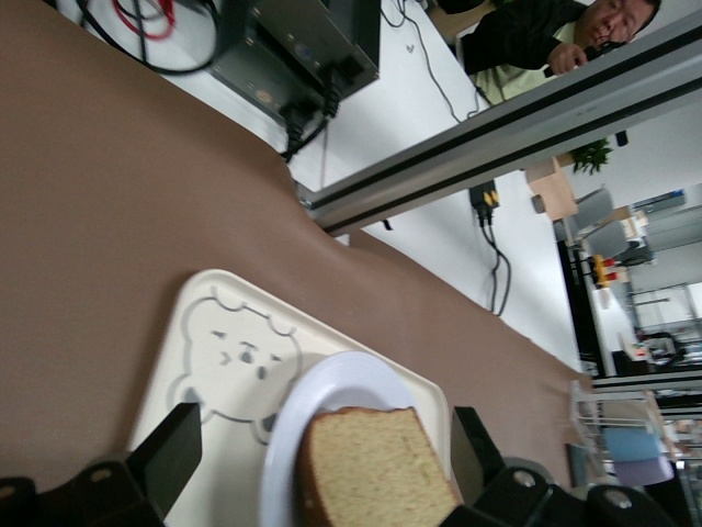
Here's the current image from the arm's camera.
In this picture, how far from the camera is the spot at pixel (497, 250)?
35.9 inches.

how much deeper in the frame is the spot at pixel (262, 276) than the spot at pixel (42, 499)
10.5 inches.

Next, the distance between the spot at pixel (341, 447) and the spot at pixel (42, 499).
9.6 inches.

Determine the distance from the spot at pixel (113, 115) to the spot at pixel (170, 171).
2.0 inches.

